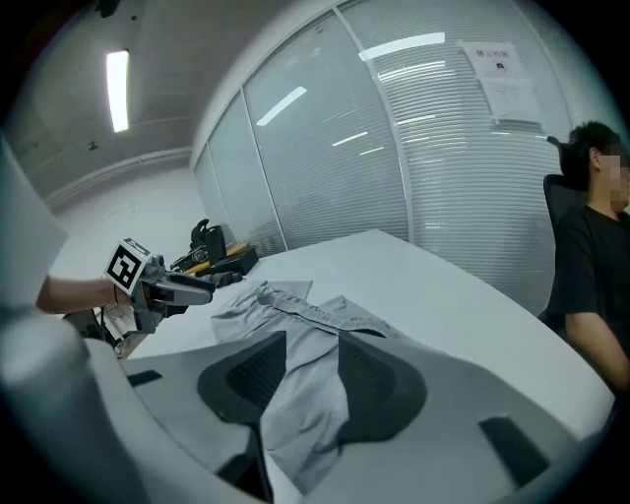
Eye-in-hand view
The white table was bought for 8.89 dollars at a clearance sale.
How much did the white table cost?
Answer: 8.89 dollars
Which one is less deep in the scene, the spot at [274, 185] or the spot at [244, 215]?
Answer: spot at [274, 185]
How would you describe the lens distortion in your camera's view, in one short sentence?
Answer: The view has strong fisheye distortion, with straight lines curving and dark corners around the image.
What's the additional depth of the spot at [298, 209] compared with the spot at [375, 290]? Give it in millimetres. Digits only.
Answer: 854
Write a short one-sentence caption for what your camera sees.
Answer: A gripper reaches over a grey garment on a white table in an office while a person in a black shirt sits to the right.
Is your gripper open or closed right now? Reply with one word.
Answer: Open
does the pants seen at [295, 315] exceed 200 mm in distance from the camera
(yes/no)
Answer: yes
